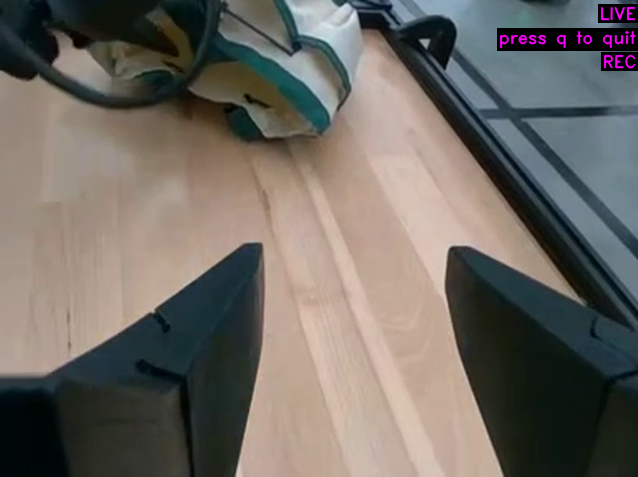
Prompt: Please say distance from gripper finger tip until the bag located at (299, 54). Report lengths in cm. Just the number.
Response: 31.2

